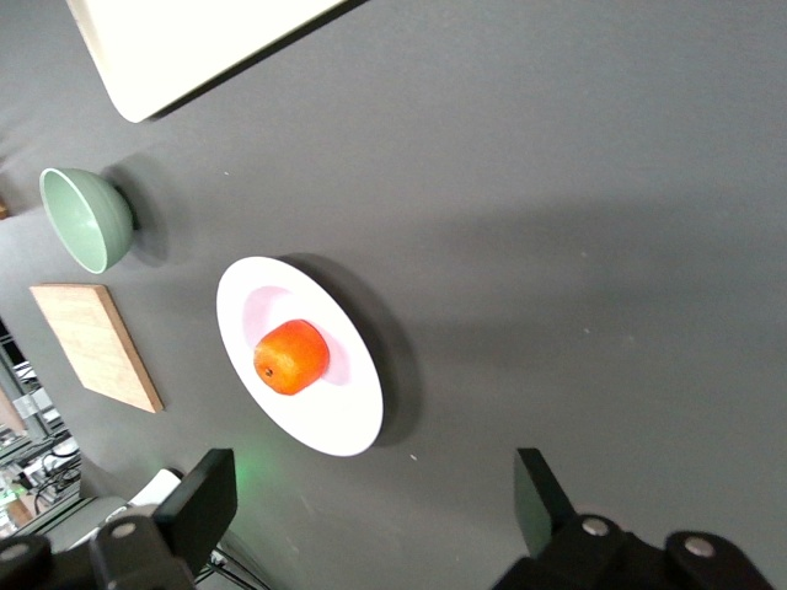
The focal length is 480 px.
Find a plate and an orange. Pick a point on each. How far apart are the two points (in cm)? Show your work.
Plate: at (335, 417), depth ≈ 48.4 cm
Orange: at (290, 357), depth ≈ 43.3 cm
Gap across the image ≈ 7.6 cm
Depth gap = 48.4 - 43.3 = 5.1 cm
Total distance = sqrt(gap across the image^2 + depth gap^2) = sqrt(7.6^2 + 5.1^2) = 9.2 cm
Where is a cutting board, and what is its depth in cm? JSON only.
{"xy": [80, 312], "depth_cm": 83.5}
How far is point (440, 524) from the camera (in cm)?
49.2
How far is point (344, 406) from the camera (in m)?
0.474
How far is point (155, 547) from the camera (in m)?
0.102
